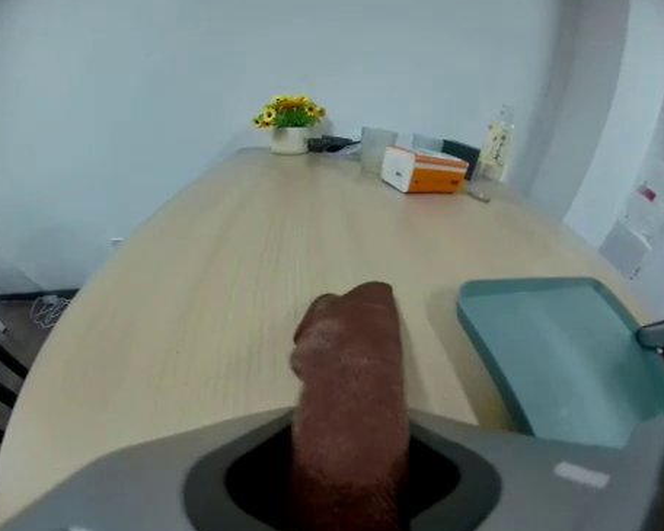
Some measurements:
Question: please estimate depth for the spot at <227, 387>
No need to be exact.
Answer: Roughly 4 inches

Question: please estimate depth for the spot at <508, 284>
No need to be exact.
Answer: Roughly 7 inches

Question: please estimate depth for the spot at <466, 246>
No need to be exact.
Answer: Roughly 10 inches

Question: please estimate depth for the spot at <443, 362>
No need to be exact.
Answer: Roughly 5 inches

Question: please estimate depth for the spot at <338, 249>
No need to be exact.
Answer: Roughly 9 inches

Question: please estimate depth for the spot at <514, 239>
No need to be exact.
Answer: Roughly 12 inches

